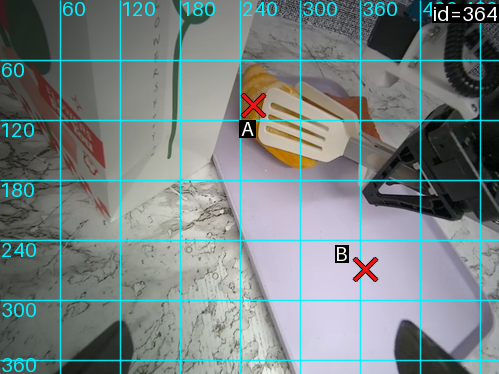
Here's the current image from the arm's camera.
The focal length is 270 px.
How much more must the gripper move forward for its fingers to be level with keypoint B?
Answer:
6.1 inches.
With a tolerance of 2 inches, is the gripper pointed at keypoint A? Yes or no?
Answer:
Yes.
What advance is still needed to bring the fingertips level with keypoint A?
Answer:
8.8 inches.
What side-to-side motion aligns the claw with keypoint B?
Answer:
Right 4.5 inches.
